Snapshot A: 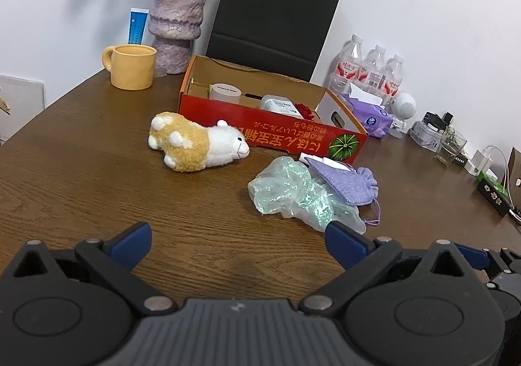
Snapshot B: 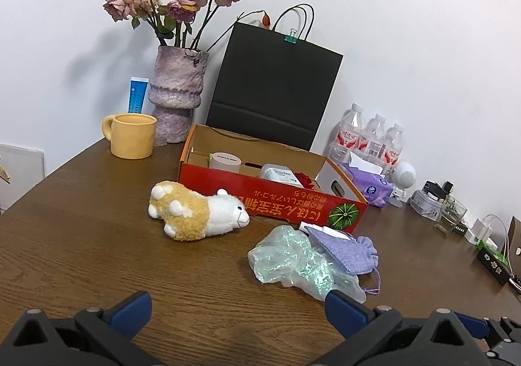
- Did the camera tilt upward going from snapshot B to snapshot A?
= no
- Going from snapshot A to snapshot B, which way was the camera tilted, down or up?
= up
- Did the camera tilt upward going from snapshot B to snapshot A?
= no
